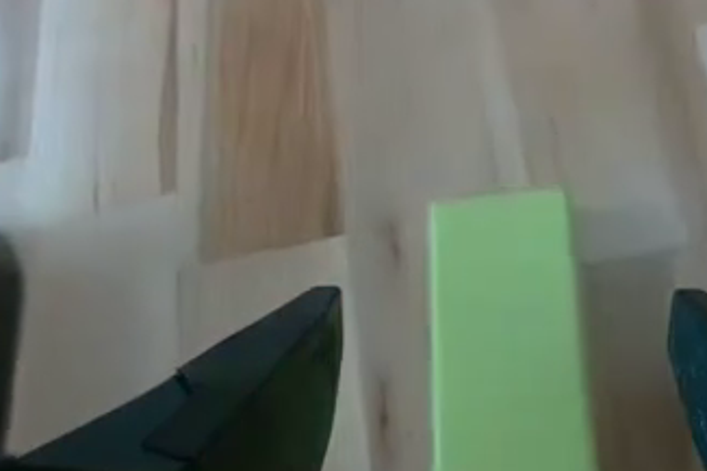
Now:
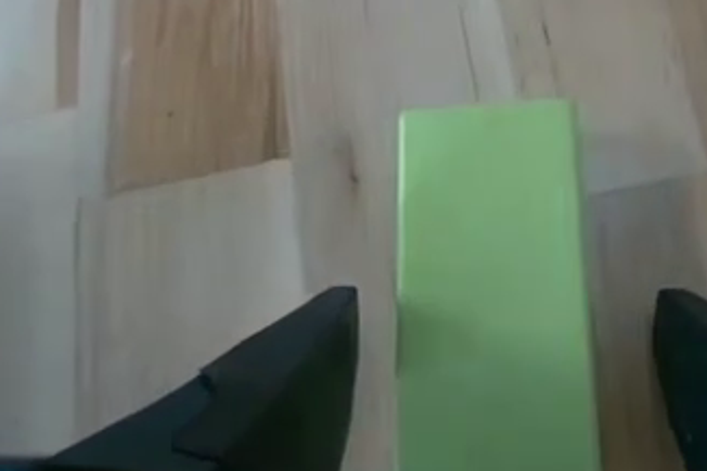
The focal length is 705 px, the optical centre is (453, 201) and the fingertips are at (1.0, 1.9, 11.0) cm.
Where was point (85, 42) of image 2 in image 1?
[182, 138]
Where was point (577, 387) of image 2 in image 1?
[573, 416]
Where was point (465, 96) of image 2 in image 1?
[485, 183]
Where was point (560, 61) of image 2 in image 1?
[562, 149]
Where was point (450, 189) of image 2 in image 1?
[471, 266]
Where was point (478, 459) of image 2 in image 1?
out of view
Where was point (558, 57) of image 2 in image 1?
[560, 145]
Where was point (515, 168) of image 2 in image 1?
[521, 249]
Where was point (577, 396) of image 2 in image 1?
[572, 424]
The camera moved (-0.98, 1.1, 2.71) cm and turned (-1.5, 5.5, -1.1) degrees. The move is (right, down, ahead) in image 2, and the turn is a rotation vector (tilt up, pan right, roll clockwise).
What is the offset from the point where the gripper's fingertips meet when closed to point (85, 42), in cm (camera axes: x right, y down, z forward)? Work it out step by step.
Match in image 1: (182, 138)
Lens distortion: small
With the camera's turn undone = (182, 138) rotated by (1.5, -5.5, 1.1) degrees = (102, 110)
Disparity in y = 110 - 42 = 68 px
Pixels from centre = 110 - 201 = -91 px
Depth = (focal length * move down - pixels from centre * move ahead) / disparity = (705 * 1.1 - (-91) * 2.71) / 68 = (775.5 - (-246.61)) / 68 = 1022.11 / 68 = 15.0 cm
Right of the camera = (x - centre x) * depth / focal length = (85 - 453) * 15.0 / 705 = -7.8 cm
Down from the camera = (y - centre y) * depth / focal length = (42 - 201) * 15.0 / 705 = -3.4 cm
From the fingertips = (right, down, depth) - fingertips = (-7.8, -3.4, 15.0) - (1.0, 1.9, 11.0) = (-8.8, -5.3, 4.0) cm
Is that point where the fingertips would close? no
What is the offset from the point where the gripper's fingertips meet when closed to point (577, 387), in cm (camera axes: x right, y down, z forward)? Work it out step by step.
Match in image 1: (573, 416)
Lens distortion: small
With the camera's turn undone = (573, 416) rotated by (1.5, -5.5, 1.1) degrees = (500, 395)
Disparity in x = 500 - 577 = -77 px
Pixels from centre = 500 - 453 = 47 px
Depth = (focal length * move right - pixels from centre * move ahead) / disparity = (705 * (-0.98) - 47 * 2.71) / (-77) = (-690.9 - 127.37) / (-77) = -818.27 / (-77) = 10.6 cm
Right of the camera = (x - centre x) * depth / focal length = (577 - 453) * 10.6 / 705 = 1.9 cm
Down from the camera = (y - centre y) * depth / focal length = (387 - 201) * 10.6 / 705 = 2.8 cm
From the fingertips = (right, down, depth) - fingertips = (1.9, 2.8, 10.6) - (1.0, 1.9, 11.0) = (0.9, 0.9, -0.4) cm
Is that point where the fingertips would close? yes
